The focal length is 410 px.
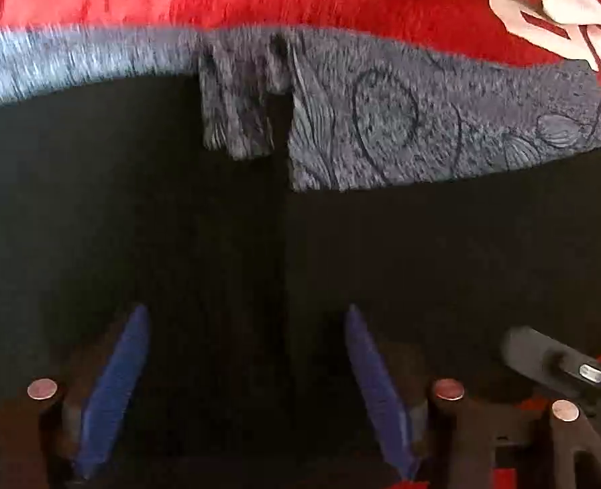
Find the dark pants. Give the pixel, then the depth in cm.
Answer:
(122, 253), 12.8 cm

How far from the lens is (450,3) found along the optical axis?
0.224 m

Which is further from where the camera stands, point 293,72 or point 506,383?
point 506,383

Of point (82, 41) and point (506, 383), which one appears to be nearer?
point (82, 41)

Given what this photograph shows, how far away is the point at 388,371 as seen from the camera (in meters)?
0.090

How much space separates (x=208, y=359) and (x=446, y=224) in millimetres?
102

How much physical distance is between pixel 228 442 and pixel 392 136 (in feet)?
0.394

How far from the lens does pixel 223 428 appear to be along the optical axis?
124 millimetres

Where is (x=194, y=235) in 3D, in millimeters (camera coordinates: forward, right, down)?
(132, -35, -3)

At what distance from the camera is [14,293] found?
11.8 centimetres

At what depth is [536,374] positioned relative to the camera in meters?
0.149

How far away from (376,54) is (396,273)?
85 millimetres

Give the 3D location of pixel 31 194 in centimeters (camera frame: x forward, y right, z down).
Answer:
(12.3, -9.5, -1.6)

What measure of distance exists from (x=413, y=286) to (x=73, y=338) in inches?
4.89

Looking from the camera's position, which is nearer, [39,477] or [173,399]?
[39,477]

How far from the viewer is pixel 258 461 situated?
0.126 metres

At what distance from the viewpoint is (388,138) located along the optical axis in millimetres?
144

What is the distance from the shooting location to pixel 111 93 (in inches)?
5.30
